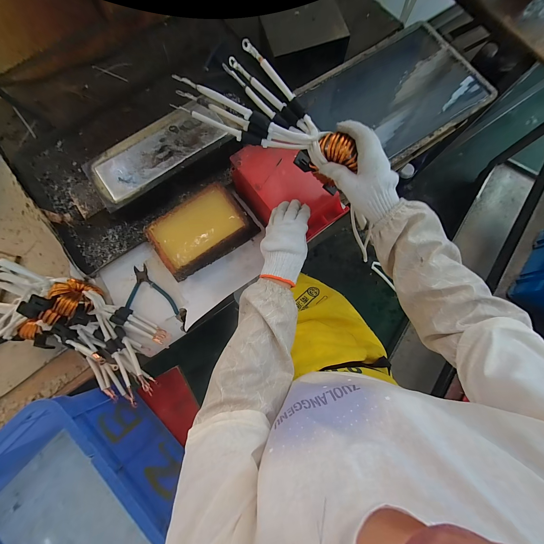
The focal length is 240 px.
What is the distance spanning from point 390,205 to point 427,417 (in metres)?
0.258

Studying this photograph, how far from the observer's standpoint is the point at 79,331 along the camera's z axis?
521 millimetres

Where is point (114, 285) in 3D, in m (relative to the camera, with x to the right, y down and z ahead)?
(-0.378, 0.032, 0.567)

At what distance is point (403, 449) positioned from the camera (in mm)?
208

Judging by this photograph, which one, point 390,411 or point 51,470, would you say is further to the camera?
point 51,470

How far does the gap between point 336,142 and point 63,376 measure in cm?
76.4

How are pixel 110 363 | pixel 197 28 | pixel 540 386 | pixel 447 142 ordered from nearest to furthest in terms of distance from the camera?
pixel 540 386 → pixel 110 363 → pixel 197 28 → pixel 447 142

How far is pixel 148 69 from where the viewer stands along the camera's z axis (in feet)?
2.286

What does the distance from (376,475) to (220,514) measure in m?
0.139

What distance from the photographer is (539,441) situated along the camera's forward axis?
0.184 metres

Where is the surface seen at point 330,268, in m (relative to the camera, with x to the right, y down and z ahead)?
(0.353, -0.022, 1.416)

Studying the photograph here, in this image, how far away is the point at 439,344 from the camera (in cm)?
34.1

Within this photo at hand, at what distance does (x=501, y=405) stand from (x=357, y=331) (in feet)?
0.920

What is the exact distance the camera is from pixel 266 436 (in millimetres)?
271

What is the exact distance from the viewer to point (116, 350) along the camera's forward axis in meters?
0.510

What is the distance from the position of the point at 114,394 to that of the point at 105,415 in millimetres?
41

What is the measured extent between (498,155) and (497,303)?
69.41 inches

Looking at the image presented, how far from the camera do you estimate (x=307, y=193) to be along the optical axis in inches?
18.72

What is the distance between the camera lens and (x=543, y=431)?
18.8 centimetres

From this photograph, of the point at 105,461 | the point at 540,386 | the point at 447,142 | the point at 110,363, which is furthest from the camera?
the point at 447,142

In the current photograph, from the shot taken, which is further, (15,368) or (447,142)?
(447,142)

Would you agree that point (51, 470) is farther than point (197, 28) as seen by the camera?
No

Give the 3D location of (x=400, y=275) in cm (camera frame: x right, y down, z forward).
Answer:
(19.7, 0.5, 36.2)
